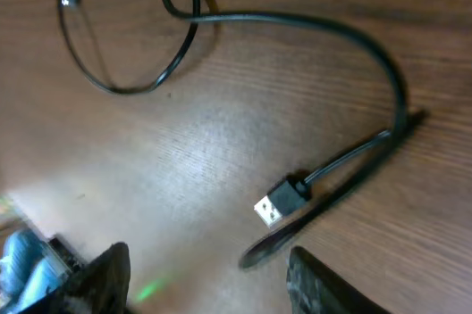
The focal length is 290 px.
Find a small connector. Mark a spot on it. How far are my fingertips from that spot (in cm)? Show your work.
Where the fingertips would meet: pixel (210, 259), depth ~ 9.5 cm
Small connector: pixel (288, 197), depth ~ 13.0 cm
Forward = object depth - fingertip depth = 13.0 - 9.5 = 3.5 cm
Right of the fingertips ~ 3.5 cm
Down from the fingertips ~ -1.5 cm
Straight-line distance = sqrt(forward**2 + right**2 + down**2) = sqrt(3.5**2 + 3.5**2 + (-1.5)**2) = 5.2 cm
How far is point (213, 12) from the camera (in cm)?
13.5
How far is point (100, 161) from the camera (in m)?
0.272
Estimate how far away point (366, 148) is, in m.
0.108
